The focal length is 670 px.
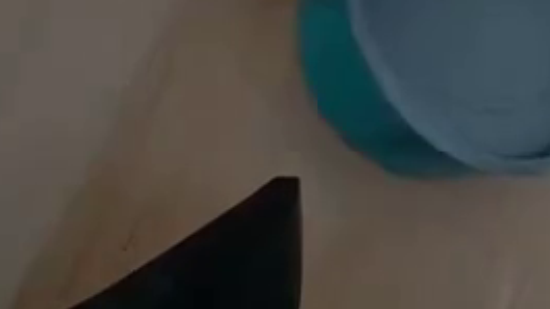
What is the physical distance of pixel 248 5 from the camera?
141mm

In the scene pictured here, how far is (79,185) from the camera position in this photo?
13.1cm

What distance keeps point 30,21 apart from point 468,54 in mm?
82

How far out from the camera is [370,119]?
124 millimetres

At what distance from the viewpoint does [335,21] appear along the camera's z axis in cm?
12.1

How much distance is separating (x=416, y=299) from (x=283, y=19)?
0.066 m

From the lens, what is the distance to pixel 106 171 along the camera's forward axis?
132 millimetres

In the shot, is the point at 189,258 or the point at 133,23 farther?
the point at 133,23

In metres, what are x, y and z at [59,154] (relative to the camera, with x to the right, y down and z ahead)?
(-0.038, 0.000, 0.130)

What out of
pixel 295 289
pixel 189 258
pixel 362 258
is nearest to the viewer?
pixel 189 258

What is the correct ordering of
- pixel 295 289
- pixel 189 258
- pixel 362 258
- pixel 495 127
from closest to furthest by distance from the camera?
pixel 189 258, pixel 295 289, pixel 495 127, pixel 362 258

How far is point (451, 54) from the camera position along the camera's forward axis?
123 mm

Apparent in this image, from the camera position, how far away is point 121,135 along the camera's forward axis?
133mm

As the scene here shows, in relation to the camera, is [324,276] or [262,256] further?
[324,276]

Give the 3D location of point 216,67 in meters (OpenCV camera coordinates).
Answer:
(-0.011, -0.018, 0.139)

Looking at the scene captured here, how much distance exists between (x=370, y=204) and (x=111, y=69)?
0.059 meters

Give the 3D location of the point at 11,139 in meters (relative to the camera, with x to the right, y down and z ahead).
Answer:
(-0.046, -0.003, 0.129)

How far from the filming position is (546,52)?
0.419 feet

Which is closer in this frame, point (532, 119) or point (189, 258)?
point (189, 258)

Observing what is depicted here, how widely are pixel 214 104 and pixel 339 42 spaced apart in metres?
0.031

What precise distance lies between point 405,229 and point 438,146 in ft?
0.118

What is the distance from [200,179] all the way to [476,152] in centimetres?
5.4

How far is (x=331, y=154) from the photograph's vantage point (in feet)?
0.469
